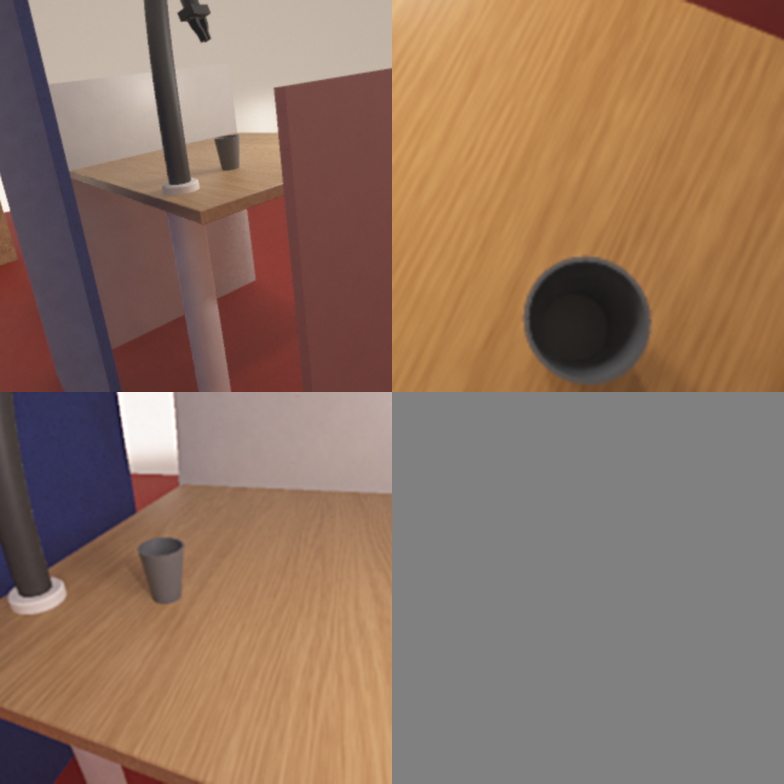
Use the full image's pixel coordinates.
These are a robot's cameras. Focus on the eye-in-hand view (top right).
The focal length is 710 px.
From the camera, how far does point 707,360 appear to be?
50.3 cm

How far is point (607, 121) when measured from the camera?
537 mm

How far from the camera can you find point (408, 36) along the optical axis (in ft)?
1.76

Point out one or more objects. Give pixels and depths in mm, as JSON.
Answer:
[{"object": "cup", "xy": [588, 320], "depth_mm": 497}]

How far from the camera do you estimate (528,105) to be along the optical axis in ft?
1.75

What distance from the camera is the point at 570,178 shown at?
524mm

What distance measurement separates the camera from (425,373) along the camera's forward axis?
1.578 ft

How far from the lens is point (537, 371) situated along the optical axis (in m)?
0.49
